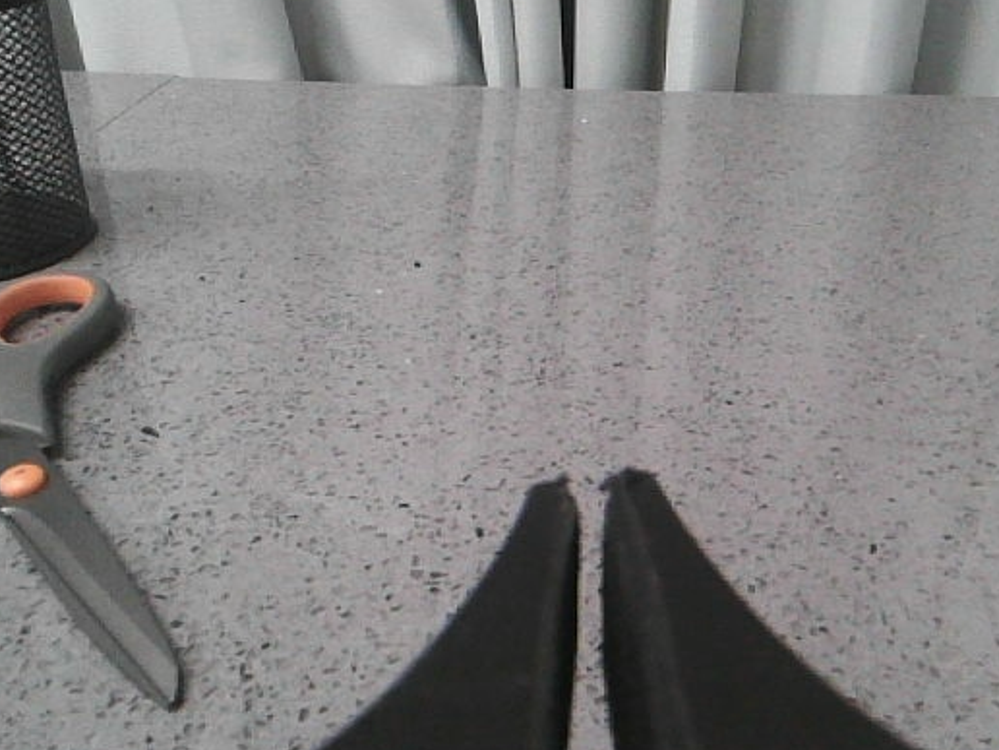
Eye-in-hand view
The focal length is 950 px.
forward distance from the fingertips along the approach axis to the scissors at 22,483	0.102 metres
L/R offset from the jaws to the scissors at 22,483	left 0.137 metres
